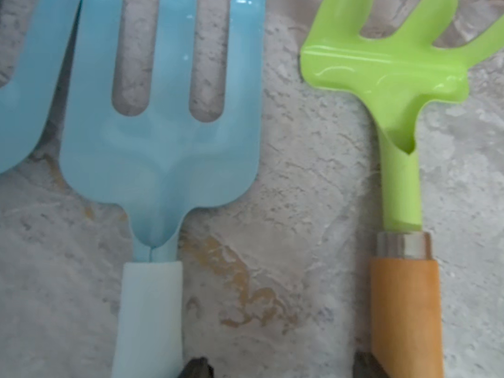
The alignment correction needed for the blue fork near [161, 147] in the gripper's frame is 4.1 cm to the left and 5.2 cm up.
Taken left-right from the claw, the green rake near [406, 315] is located 4.0 cm to the right.
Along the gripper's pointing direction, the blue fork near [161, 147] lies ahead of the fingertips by 3.8 cm.
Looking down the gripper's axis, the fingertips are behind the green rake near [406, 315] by 1.1 cm.
